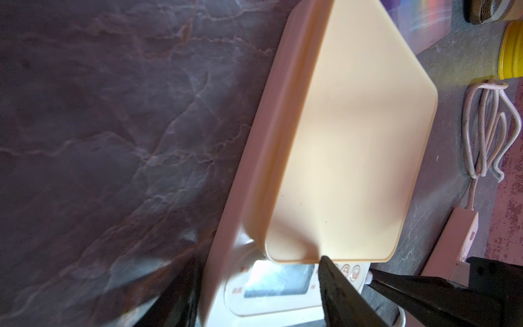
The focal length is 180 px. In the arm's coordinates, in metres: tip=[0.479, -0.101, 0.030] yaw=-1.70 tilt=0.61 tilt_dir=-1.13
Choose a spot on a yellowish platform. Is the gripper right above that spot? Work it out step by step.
Yellowish platform: pixel (353, 127)
Where the gripper would land: (259, 266)
Offset right in the picture ~ 0.049 m
Offset up in the picture ~ 0.067 m
Picture right, in the arm's axes = (cos(yaw), sin(yaw)) = (cos(-1.70), sin(-1.70)) = (-0.129, -0.992)
Picture up, in the arm's axes = (-sin(yaw), cos(yaw)) = (0.992, -0.129)
Move = offset right * picture right + offset up * picture up = 0.049 * (-0.129, -0.992) + 0.067 * (0.992, -0.129) = (0.060, -0.057) m
Goal = tip + move = (0.479, -0.101) + (0.060, -0.057) = (0.539, -0.158) m
Distance to move = sqrt(0.060**2 + (-0.057)**2) = 0.083 m
Lined up (within 0.02 m)? 0.083 >= 0.02, so no
